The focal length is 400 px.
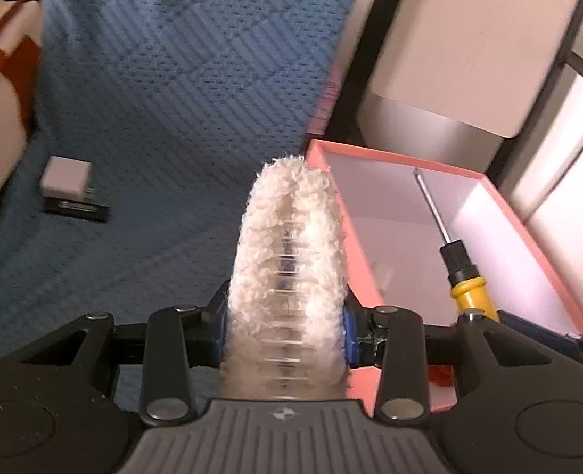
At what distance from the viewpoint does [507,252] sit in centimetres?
48.2

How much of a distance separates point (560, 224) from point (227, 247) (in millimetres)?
511

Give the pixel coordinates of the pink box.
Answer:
(344, 203)

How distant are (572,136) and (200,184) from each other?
57.4 centimetres

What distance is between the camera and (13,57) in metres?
0.34

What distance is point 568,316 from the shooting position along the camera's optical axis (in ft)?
1.23

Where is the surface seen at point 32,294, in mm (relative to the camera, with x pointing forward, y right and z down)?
(321, -249, 62)

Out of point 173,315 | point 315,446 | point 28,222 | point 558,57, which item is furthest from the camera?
point 558,57

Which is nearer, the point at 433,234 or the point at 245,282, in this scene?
the point at 245,282

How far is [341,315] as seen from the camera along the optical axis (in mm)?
110

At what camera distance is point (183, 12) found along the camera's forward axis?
0.35 metres

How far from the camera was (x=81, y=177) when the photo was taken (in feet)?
1.36

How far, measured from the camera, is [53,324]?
1.022ft

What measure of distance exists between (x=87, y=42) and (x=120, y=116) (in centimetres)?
9.9

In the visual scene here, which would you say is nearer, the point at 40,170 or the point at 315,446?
the point at 315,446

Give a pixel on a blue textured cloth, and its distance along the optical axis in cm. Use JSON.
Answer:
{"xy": [191, 50], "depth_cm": 38.5}

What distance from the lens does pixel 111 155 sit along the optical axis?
440mm

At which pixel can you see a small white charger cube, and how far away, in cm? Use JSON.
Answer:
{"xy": [66, 178], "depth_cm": 40.6}

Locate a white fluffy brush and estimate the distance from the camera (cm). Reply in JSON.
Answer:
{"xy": [289, 257], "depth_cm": 11.5}

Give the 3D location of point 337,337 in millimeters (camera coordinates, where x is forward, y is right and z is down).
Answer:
(106, 13, 28)

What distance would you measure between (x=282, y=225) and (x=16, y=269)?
348 millimetres
